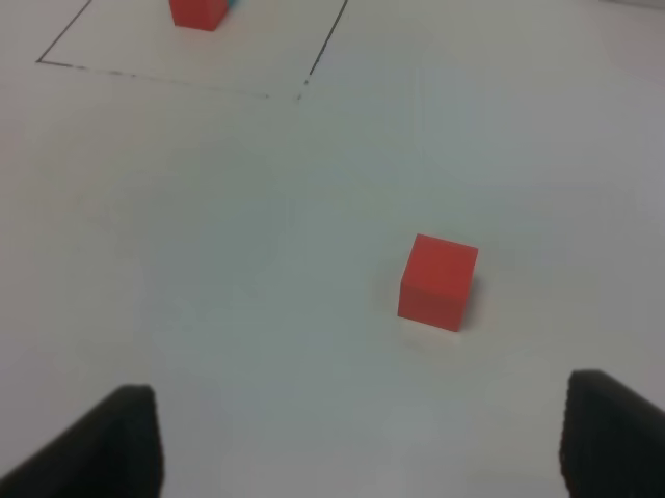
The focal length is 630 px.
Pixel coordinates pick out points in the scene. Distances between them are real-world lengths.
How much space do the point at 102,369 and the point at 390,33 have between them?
15.61 inches

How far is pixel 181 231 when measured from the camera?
443mm

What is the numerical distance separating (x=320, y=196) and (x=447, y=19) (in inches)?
10.23

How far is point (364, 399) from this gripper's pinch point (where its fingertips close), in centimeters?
24.8

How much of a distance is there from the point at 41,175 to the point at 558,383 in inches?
15.35

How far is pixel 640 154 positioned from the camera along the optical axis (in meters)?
0.487

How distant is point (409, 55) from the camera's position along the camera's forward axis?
0.572 metres

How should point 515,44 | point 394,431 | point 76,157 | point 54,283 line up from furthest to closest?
point 515,44 > point 76,157 > point 54,283 > point 394,431

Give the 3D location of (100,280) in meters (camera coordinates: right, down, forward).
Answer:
(-0.154, 0.020, 0.417)

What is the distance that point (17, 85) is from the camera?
1.803ft

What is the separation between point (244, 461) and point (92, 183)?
24.8 centimetres

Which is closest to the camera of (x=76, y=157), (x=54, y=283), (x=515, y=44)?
(x=54, y=283)

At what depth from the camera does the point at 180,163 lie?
0.486m

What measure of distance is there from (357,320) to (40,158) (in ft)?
0.931

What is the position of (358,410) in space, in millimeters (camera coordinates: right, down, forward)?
(14, 91, 358)

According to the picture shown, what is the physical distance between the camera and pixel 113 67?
0.563 m

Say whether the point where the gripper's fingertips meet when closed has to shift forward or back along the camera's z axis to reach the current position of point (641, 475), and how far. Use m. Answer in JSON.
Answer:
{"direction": "back", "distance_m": 0.028}

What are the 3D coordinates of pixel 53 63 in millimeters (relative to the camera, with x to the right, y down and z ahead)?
(-250, -166, 568)

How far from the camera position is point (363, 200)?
460 millimetres

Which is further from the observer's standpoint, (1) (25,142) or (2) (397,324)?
(1) (25,142)

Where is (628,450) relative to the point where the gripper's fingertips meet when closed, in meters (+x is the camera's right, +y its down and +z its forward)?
(0.041, 0.000, -0.024)

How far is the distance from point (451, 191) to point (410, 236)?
0.054 m

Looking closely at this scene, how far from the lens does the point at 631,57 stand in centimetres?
56.5

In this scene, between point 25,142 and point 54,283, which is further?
point 25,142

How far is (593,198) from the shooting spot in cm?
45.9

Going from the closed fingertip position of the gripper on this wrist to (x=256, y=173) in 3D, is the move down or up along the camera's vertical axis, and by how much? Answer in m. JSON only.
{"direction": "up", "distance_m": 0.088}

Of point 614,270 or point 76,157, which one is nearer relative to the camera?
point 614,270
